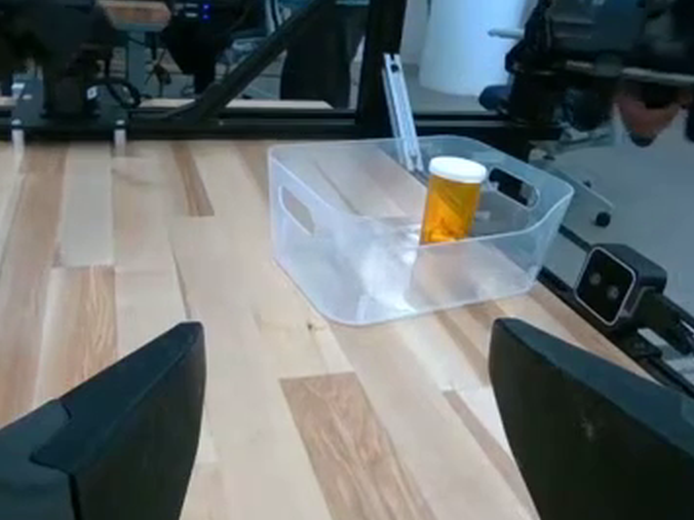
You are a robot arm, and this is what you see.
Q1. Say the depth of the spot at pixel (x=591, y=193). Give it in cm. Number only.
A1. 302.0

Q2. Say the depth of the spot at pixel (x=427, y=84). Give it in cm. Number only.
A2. 367.2

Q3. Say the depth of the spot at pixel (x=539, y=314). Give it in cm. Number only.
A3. 46.9

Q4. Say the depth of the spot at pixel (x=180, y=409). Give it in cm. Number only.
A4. 8.9

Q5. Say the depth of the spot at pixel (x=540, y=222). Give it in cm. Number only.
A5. 44.3

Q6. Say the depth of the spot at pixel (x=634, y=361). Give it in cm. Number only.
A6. 43.2

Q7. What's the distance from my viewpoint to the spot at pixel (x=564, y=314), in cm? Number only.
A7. 47.2

